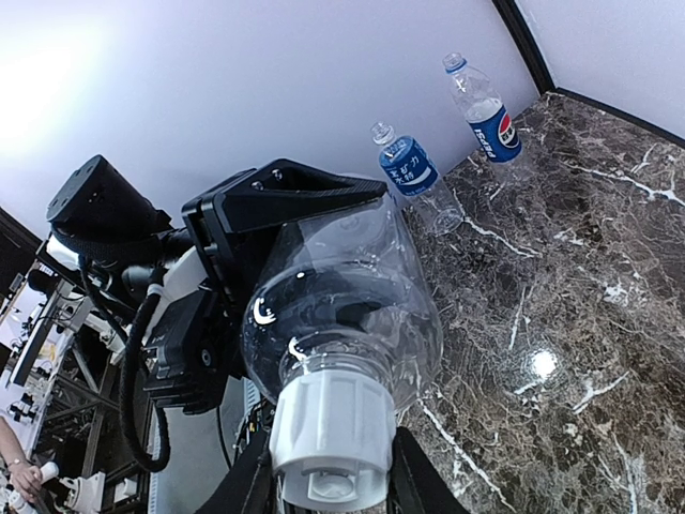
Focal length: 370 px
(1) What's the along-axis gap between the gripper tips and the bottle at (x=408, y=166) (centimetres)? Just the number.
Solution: 43.5
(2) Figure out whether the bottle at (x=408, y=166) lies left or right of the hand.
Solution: right
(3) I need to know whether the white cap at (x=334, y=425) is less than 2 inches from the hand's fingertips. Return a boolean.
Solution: True
